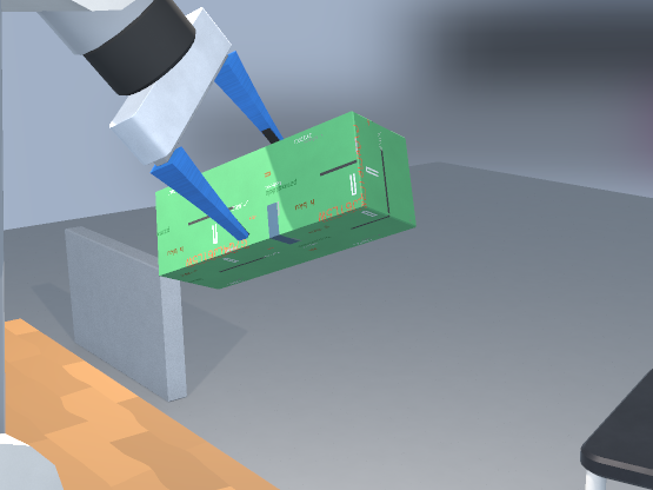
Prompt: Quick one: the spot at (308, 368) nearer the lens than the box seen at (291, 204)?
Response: no

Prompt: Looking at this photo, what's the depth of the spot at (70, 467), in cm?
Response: The image puts the spot at (70, 467) at a depth of 90 centimeters.

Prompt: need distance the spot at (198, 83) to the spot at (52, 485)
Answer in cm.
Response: As the crow flies, the spot at (198, 83) to the spot at (52, 485) is 29 centimeters.

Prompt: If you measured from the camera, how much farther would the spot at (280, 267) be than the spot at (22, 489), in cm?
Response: The depth gap between the spot at (22, 489) and the farther spot at (280, 267) is 23 centimeters.

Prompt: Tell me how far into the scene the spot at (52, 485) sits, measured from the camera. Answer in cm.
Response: The estimated depth of the spot at (52, 485) from the camera is 56 centimeters.

